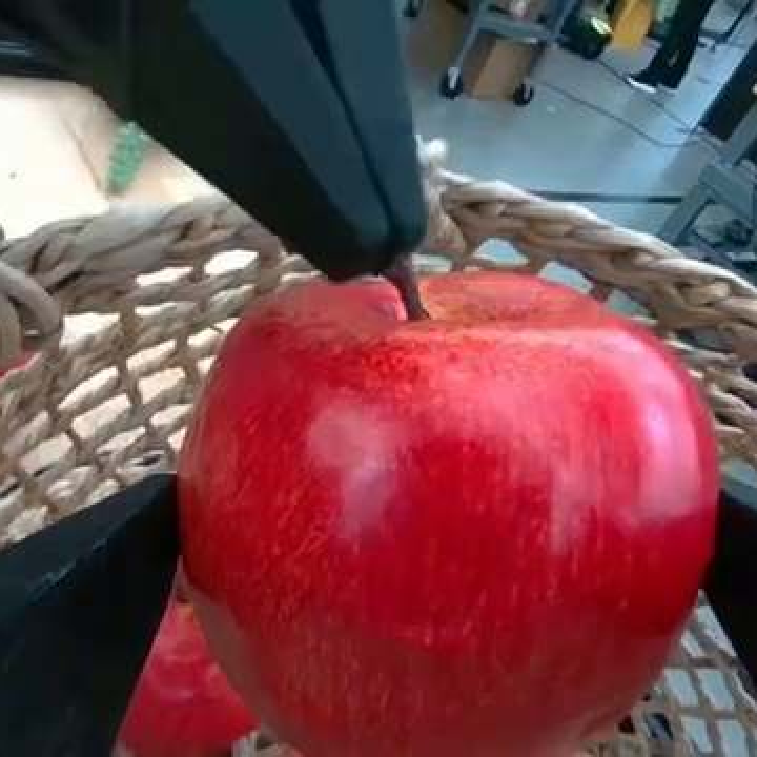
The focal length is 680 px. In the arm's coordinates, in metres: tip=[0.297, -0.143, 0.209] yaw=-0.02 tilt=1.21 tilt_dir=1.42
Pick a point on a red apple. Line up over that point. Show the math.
Red apple: pixel (448, 505)
Going straight down, the gripper lands at: (430, 498)
Error right in the picture ≈ -0.011 m, after correcting for the viewing angle (in raw pixels, the point is right of the landing spot)
Error up in the picture ≈ -0.022 m
Picture right, in the arm's axes = (cos(yaw), sin(yaw)) = (cos(-0.02), sin(-0.02)) = (1.000, -0.020)
Picture up, in the arm's axes = (-sin(yaw), cos(yaw)) = (0.020, 1.000)
Move = error right × picture right + error up × picture up = -0.011 × (1.000, -0.020) + (-0.022) × (0.020, 1.000) = (-0.011, -0.022) m
Target = tip + move = (0.297, -0.143) + (-0.011, -0.022) = (0.286, -0.165) m
Distance to move = √((-0.011)² + (-0.022)²) = 0.025 m
Already lined up (within 0.02 m)? 0.025 ≥ 0.02, so no
